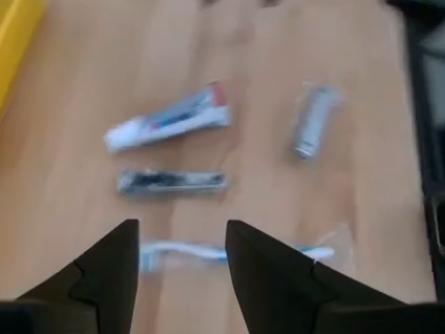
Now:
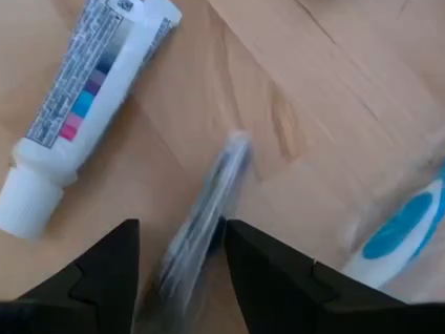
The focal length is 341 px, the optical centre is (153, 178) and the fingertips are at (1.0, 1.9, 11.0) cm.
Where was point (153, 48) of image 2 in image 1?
[206, 125]
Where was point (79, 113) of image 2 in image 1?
[162, 124]
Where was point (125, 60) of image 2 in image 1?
[192, 121]
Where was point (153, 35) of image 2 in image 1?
[210, 121]
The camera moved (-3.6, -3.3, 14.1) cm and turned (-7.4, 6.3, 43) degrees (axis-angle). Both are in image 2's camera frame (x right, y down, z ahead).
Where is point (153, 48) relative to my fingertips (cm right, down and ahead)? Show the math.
In image 1: (206, 125)
Lens distortion: small
Corrected for the turn = (206, 125) rotated by (7.4, -6.3, -43) degrees = (105, 74)
Disparity in x = 105 - 153 = -48 px
Pixels from centre = 105 - 153 = -48 px
Depth = (focal length * move right - pixels from centre * move ahead) / disparity = (341 * (-3.6) - (-48) * 14.1) / (-48) = (-1227.6 - (-676.8)) / (-48) = -550.8 / (-48) = 11.5 cm
Right of the camera = (x - centre x) * depth / focal length = (153 - 153) * 11.5 / 341 = 0.0 cm
Down from the camera = (y - centre y) * depth / focal length = (48 - 178) * 11.5 / 341 = -4.4 cm
From the fingertips = (right, down, depth) - fingertips = (0.0, -4.4, 11.5) - (1.0, 1.9, 11.0) = (-1.0, -6.3, 0.5) cm
Would the fingertips close on that exact spot? no
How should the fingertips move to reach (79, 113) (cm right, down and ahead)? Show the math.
In image 1: (162, 124)
Lens distortion: small
Corrected for the turn = (162, 124) rotated by (7.4, -6.3, -43) degrees = (71, 104)
Disparity in y = 104 - 113 = -9 px, too small to triangulate
Estimated depth ≈ 9.9 cm
Right of the camera = (x - centre x) * depth / focal length = (79 - 153) * 9.9 / 341 = -2.1 cm
Down from the camera = (y - centre y) * depth / focal length = (113 - 178) * 9.9 / 341 = -1.9 cm
From the fingertips = (right, down, depth) - fingertips = (-2.1, -1.9, 9.9) - (1.0, 1.9, 11.0) = (-3.1, -3.8, -1.1) cm
Would the fingertips close on that exact spot? no
